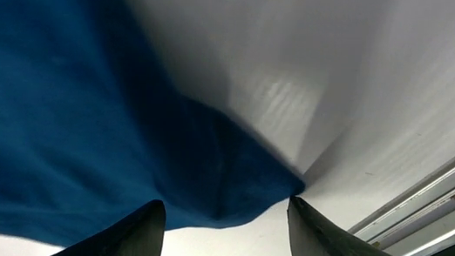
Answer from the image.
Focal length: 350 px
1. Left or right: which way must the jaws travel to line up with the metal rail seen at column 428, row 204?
Right.
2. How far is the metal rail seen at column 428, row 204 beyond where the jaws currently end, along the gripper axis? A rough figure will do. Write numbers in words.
Fourteen millimetres.
